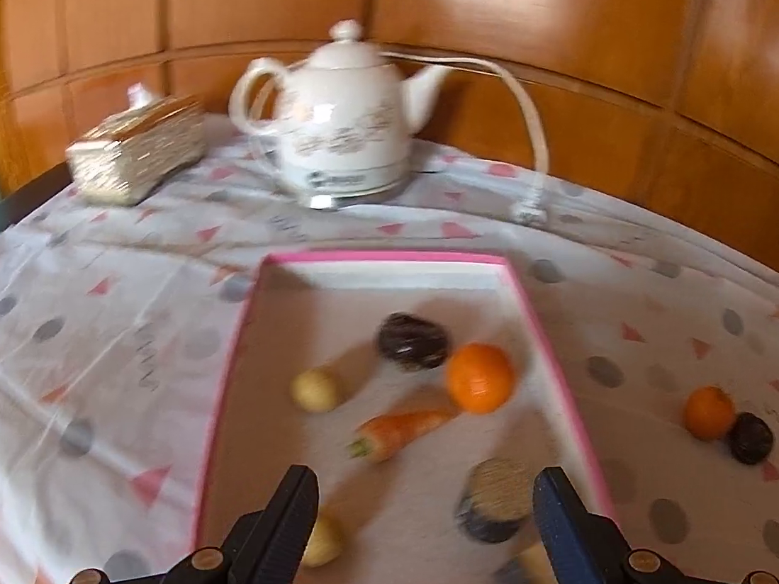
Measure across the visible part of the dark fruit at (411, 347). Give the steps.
Physical size ≈ 3.4 cm
Endpoints: (405, 369), (421, 317)
Size in pixels = √((421 − 405)² + (369 − 317)²) = 54 px
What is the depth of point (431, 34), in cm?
41.7
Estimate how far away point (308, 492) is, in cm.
10.6
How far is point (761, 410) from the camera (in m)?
0.297
